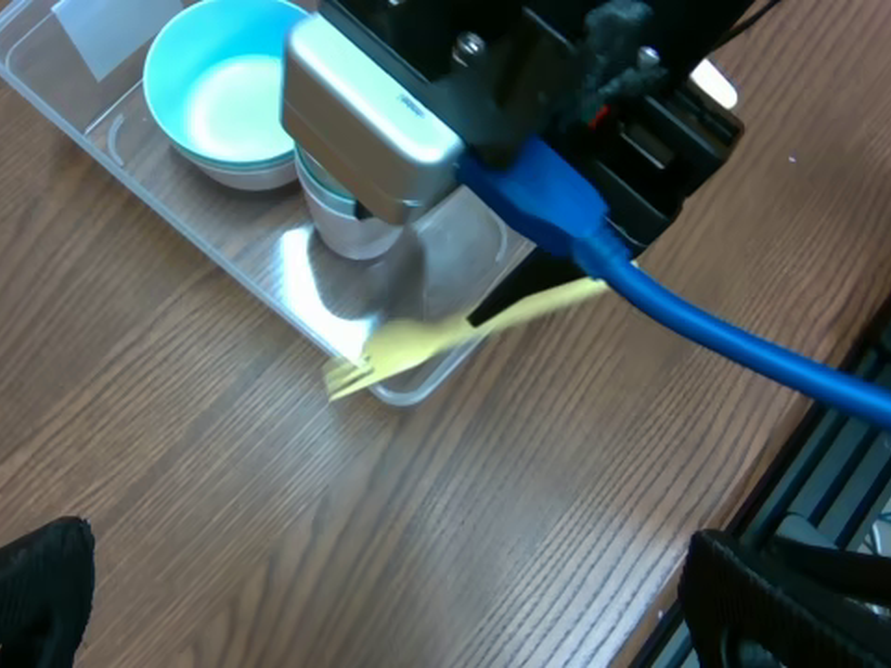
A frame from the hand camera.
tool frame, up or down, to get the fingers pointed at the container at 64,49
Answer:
up
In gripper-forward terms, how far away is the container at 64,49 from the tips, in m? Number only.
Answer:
0.336
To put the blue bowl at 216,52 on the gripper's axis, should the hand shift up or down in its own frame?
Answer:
up
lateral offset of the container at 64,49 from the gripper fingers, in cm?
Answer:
left by 20.0
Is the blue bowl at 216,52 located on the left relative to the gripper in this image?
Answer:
yes
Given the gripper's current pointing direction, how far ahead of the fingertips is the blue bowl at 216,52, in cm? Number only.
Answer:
37.6
